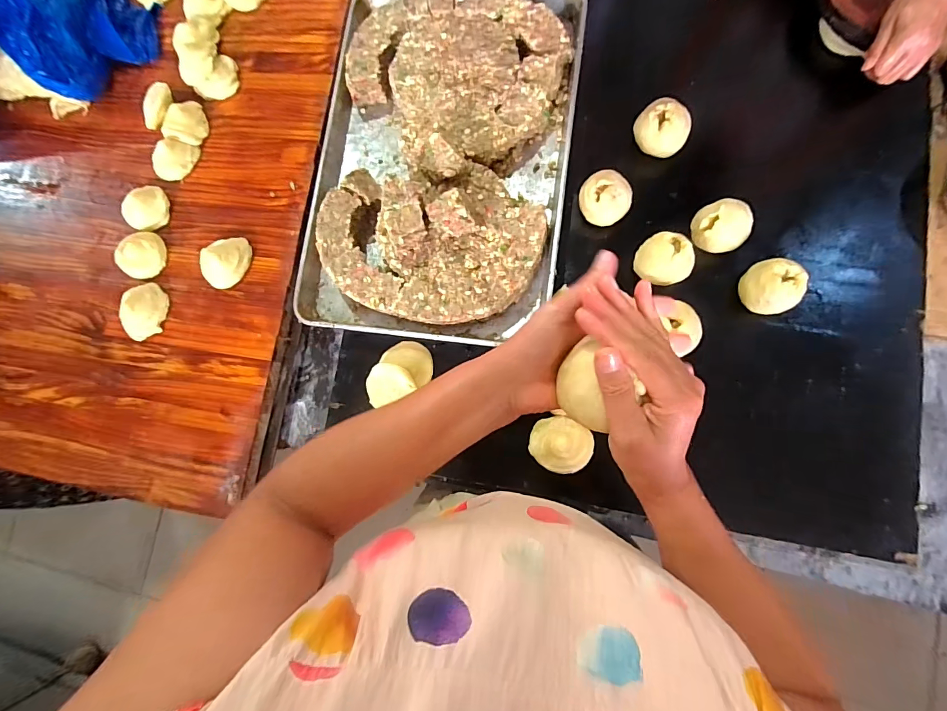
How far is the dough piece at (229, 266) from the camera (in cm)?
67.7
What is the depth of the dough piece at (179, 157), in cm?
71.8
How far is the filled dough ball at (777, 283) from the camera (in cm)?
57.5
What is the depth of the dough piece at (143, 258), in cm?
70.7
